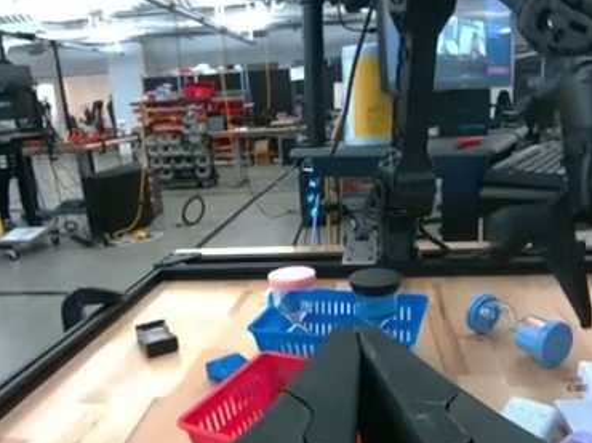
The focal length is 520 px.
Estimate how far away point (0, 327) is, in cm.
276.7
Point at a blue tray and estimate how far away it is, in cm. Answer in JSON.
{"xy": [333, 307], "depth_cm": 48.5}
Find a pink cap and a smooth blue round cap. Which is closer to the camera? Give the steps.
Pink cap: at (288, 279), depth ≈ 46.6 cm
Smooth blue round cap: at (484, 311), depth ≈ 54.5 cm
Compare the depths: 46.6 < 54.5
Closer: pink cap
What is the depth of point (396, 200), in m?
0.709
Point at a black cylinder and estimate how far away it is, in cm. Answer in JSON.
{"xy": [312, 63], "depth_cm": 116.6}
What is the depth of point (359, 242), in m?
0.822
